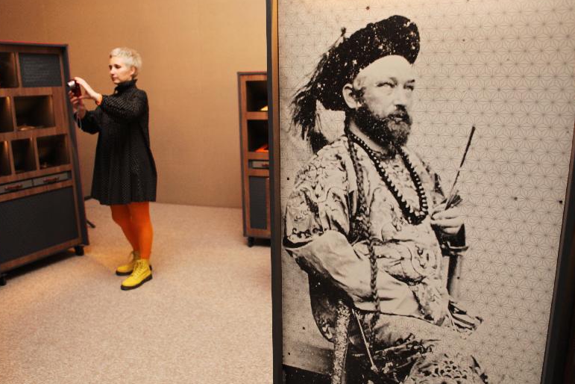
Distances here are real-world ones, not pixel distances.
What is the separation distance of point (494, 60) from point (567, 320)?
1.86ft

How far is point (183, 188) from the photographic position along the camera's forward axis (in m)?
5.62

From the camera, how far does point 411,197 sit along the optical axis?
1139mm

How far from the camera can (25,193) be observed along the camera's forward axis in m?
3.58

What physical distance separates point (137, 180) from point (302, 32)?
2.33 m

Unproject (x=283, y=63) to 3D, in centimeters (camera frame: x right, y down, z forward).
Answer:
(-1, -31, 118)

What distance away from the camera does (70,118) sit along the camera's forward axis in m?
3.81

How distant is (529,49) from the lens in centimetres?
97

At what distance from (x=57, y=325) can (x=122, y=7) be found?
148 inches

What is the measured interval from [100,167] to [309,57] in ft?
8.05

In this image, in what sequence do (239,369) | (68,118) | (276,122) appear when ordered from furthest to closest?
(68,118)
(239,369)
(276,122)

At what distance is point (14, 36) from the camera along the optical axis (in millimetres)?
5953

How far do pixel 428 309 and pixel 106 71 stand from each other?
211 inches

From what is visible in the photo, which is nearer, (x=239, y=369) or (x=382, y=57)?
(x=382, y=57)

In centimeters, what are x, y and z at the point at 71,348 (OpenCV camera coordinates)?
(-121, 88, 273)

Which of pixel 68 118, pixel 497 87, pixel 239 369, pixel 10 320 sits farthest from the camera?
pixel 68 118

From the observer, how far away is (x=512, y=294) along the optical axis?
43.3 inches

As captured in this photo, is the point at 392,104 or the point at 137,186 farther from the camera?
the point at 137,186

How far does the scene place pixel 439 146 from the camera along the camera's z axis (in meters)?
1.09

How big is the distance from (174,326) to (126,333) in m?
0.28

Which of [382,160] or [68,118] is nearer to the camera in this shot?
[382,160]

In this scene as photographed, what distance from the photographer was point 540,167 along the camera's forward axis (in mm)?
1020

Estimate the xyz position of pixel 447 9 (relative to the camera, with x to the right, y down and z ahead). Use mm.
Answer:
(333, -381, 1017)
